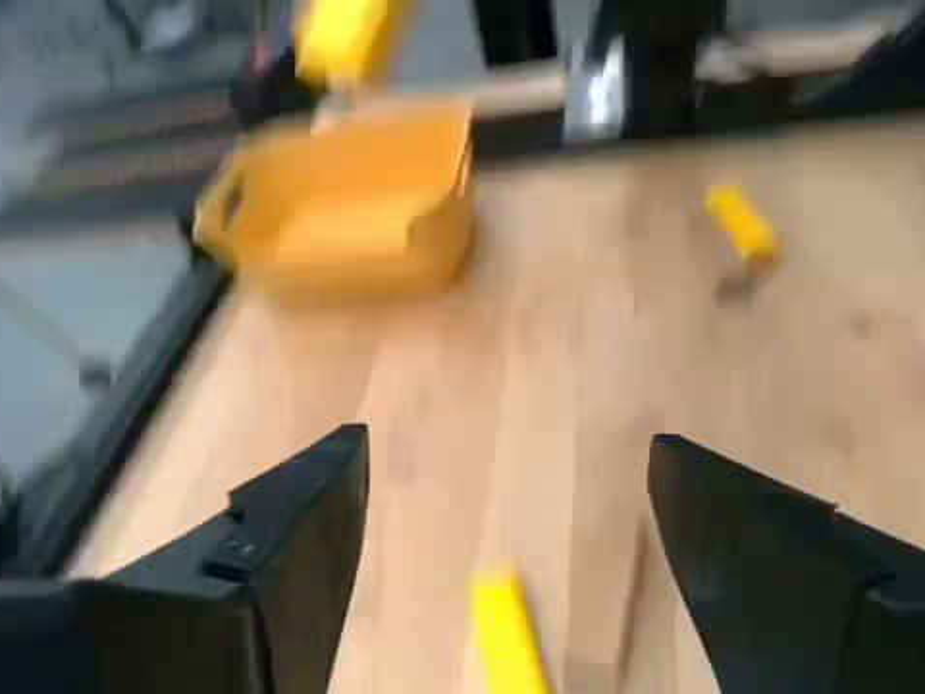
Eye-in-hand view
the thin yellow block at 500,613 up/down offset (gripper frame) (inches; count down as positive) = 6.1
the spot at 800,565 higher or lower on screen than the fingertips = lower
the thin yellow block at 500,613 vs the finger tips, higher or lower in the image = lower
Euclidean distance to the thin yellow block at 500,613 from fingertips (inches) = 7.9
